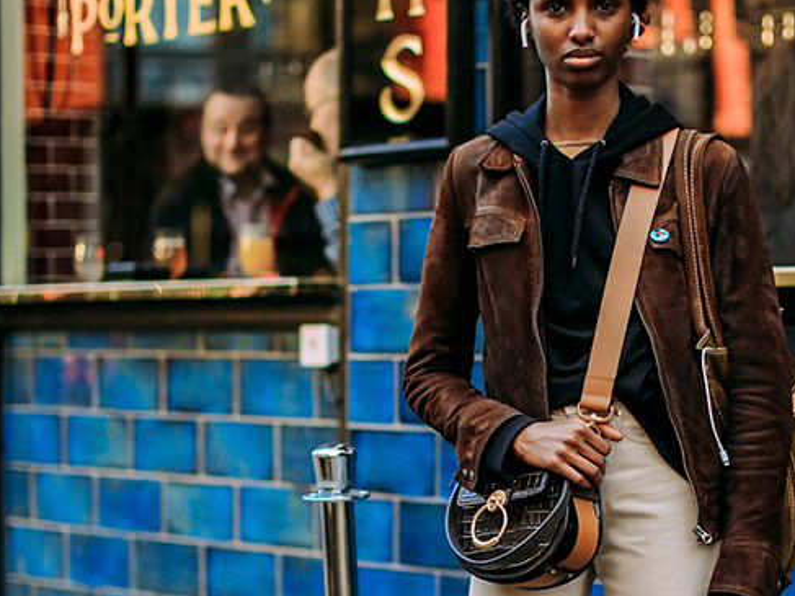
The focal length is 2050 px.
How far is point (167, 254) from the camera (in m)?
7.35
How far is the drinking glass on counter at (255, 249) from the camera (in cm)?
702.0
